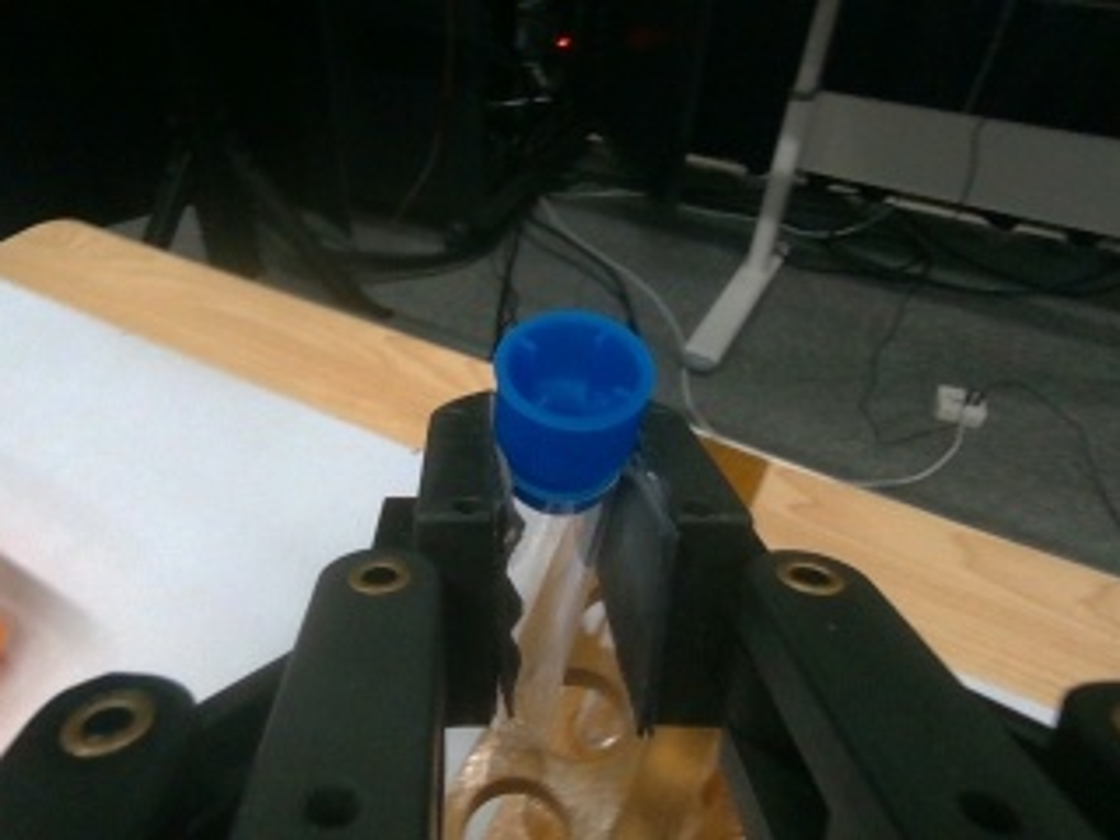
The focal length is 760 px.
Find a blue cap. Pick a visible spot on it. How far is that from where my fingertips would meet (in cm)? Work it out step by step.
Where the fingertips would meet: pixel (534, 462), depth ~ 11.2 cm
Blue cap: pixel (575, 376), depth ~ 8.1 cm
Forward = object depth - fingertip depth = 8.1 - 11.2 = -3.1 cm
Right of the fingertips ~ 0.2 cm
Down from the fingertips ~ -1.1 cm
Total distance = sqrt(forward**2 + right**2 + down**2) = sqrt((-3.1)**2 + 0.2**2 + (-1.1)**2) = 3.3 cm
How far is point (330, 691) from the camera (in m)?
0.055
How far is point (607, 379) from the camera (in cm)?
8.0
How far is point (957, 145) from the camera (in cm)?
131.1
